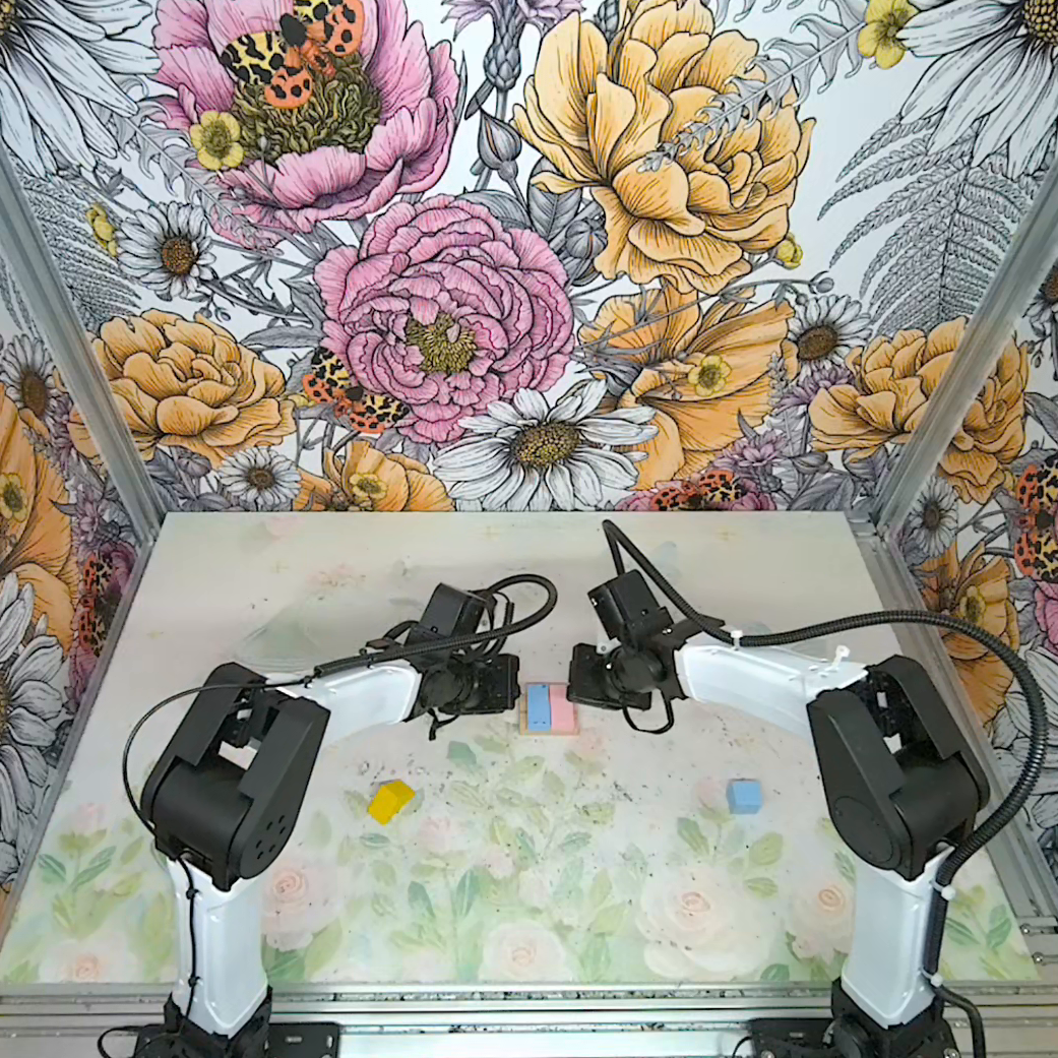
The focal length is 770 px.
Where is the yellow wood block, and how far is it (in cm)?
(394, 796), 91.9 cm
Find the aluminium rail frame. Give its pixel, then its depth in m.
(488, 1051), 0.775 m
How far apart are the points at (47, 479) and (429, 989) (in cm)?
76.7
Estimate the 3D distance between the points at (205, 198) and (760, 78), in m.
0.620
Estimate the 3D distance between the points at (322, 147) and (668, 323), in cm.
47.2
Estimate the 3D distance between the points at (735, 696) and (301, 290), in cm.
71.9
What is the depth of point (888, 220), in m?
0.922
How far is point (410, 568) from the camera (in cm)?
117.1
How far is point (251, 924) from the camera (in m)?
0.608
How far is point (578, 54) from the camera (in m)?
0.794
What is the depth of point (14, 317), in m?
0.908
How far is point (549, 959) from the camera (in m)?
0.817
